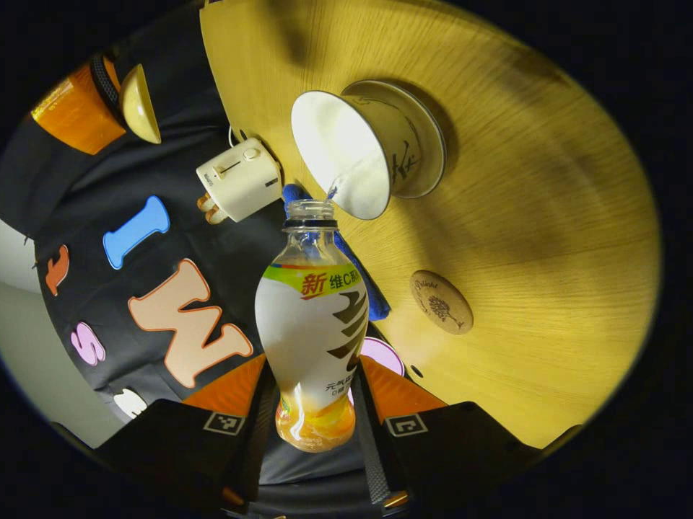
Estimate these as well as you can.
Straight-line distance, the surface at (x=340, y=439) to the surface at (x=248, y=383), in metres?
Around 0.084 m.
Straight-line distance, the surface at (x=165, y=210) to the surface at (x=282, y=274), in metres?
Around 0.702 m.
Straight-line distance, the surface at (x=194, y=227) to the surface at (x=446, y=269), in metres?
Around 0.663 m.
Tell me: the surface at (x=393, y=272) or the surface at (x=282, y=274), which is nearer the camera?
the surface at (x=282, y=274)
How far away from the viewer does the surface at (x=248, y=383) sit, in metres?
I'd say 0.090 m.
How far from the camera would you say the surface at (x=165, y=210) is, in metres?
The depth is 0.532 m.
